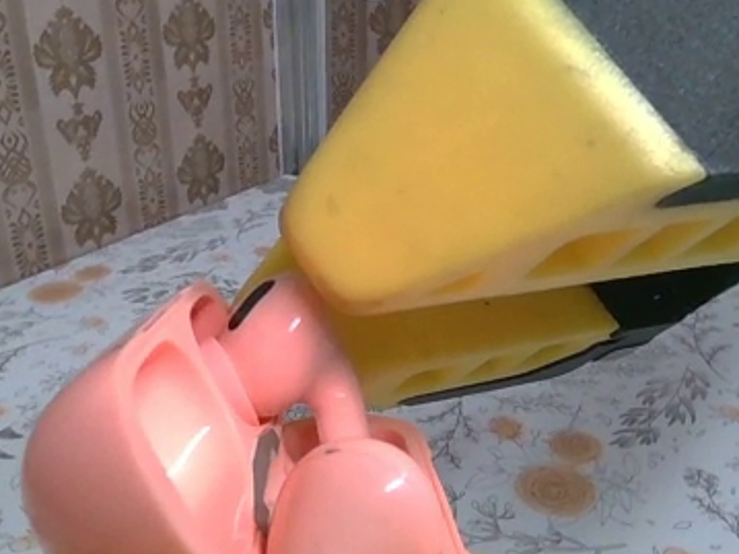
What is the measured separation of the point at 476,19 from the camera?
0.081 meters

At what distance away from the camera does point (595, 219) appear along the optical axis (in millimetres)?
80

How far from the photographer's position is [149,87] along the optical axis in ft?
2.466

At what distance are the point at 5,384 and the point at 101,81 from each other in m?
0.323

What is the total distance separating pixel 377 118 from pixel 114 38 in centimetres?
69.0

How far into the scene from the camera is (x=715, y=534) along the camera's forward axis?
377mm

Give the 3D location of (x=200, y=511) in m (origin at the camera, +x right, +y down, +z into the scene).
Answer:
(-0.013, 0.018, 0.060)

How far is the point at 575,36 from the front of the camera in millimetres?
79

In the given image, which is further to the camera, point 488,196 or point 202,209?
point 202,209

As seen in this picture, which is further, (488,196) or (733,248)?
(733,248)

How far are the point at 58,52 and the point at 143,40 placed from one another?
0.092m

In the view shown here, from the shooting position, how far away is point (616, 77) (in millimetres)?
79

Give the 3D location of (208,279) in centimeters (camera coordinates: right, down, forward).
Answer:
(-12.8, 0.2, 63.6)

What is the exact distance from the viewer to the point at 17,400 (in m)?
0.472

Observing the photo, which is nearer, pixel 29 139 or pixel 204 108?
pixel 29 139

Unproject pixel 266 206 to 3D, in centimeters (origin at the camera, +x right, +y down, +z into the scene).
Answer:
(-10.2, -6.9, 79.6)

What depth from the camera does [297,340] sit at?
0.087 m

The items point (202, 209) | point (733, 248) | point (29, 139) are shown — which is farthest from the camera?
point (202, 209)

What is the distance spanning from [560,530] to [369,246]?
332 mm

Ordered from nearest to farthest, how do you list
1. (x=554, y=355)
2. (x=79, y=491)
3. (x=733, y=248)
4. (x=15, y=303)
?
(x=79, y=491) < (x=733, y=248) < (x=554, y=355) < (x=15, y=303)

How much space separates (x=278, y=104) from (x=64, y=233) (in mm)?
309

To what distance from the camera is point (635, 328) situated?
136 millimetres

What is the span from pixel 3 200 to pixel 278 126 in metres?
0.355
